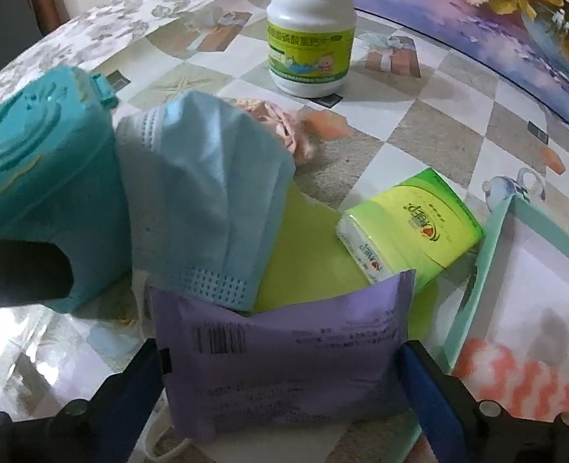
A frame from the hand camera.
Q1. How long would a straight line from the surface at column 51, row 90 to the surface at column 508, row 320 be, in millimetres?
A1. Approximately 236 mm.

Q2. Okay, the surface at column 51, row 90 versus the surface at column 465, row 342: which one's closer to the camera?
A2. The surface at column 51, row 90.

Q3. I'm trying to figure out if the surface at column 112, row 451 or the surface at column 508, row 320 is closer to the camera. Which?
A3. The surface at column 112, row 451.

